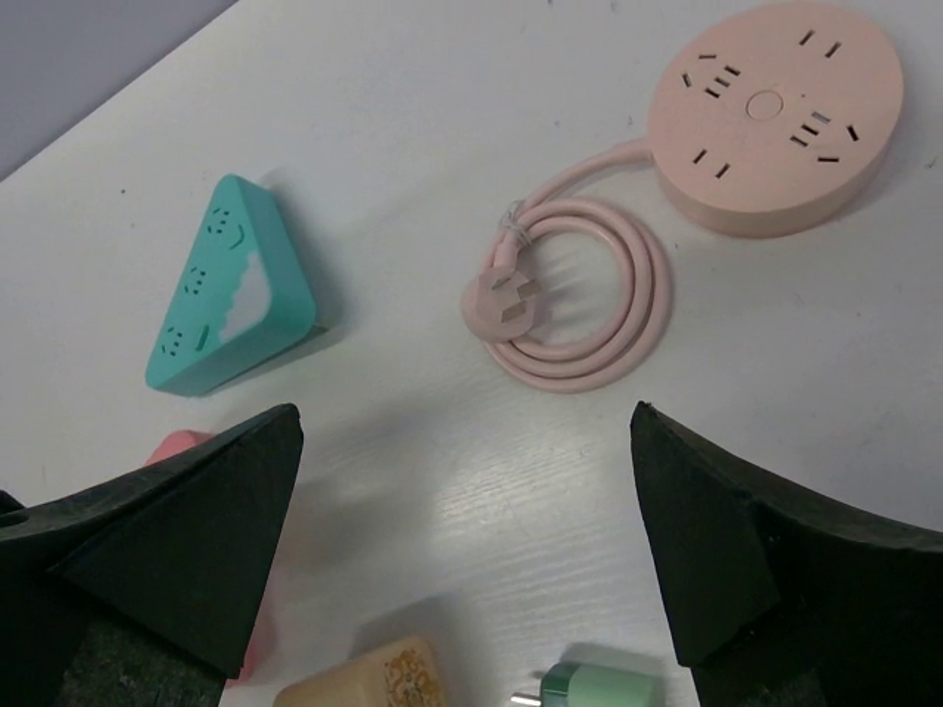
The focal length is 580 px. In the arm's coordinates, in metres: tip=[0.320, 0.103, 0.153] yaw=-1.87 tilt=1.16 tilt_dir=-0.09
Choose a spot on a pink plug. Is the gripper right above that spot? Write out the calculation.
Pink plug: at (501, 302)
Where the gripper would land: (608, 453)
Error right in the image ≈ -0.040 m
Error up in the image ≈ 0.072 m
Image right, in the arm's axes = (cos(yaw), sin(yaw)) = (cos(-1.87), sin(-1.87)) = (-0.295, -0.956)
Image up, in the arm's axes = (-sin(yaw), cos(yaw)) = (0.956, -0.295)
Move = error right × image right + error up × image up = -0.040 × (-0.295, -0.956) + 0.072 × (0.956, -0.295) = (0.081, 0.017) m
Target = tip + move = (0.320, 0.103) + (0.081, 0.017) = (0.401, 0.120) m
Distance to move = √(0.081² + 0.017²) = 0.083 m
Lined up (within 0.02 m)? 0.083 ≥ 0.02, so no
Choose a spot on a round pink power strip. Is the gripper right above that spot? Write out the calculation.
Round pink power strip: at (777, 115)
Where the gripper would land: (608, 453)
Error right in the image ≈ 0.089 m
Error up in the image ≈ 0.139 m
Image right, in the arm's axes = (cos(yaw), sin(yaw)) = (cos(-1.87), sin(-1.87)) = (-0.295, -0.956)
Image up, in the arm's axes = (-sin(yaw), cos(yaw)) = (0.956, -0.295)
Move = error right × image right + error up × image up = 0.089 × (-0.295, -0.956) + 0.139 × (0.956, -0.295) = (0.107, -0.126) m
Target = tip + move = (0.320, 0.103) + (0.107, -0.126) = (0.427, -0.023) m
Distance to move = √(0.107² + (-0.126)²) = 0.165 m
Lined up (within 0.02 m)? 0.165 ≥ 0.02, so no
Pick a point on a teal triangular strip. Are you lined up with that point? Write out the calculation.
Teal triangular strip: at (229, 287)
Where the gripper would land: (608, 453)
Error right in the image ≈ -0.211 m
Error up in the image ≈ 0.100 m
Image right, in the arm's axes = (cos(yaw), sin(yaw)) = (cos(-1.87), sin(-1.87)) = (-0.295, -0.956)
Image up, in the arm's axes = (-sin(yaw), cos(yaw)) = (0.956, -0.295)
Move = error right × image right + error up × image up = -0.211 × (-0.295, -0.956) + 0.100 × (0.956, -0.295) = (0.158, 0.172) m
Target = tip + move = (0.320, 0.103) + (0.158, 0.172) = (0.478, 0.275) m
Distance to move = √(0.158² + 0.172²) = 0.234 m
Lined up (within 0.02 m)? 0.234 ≥ 0.02, so no
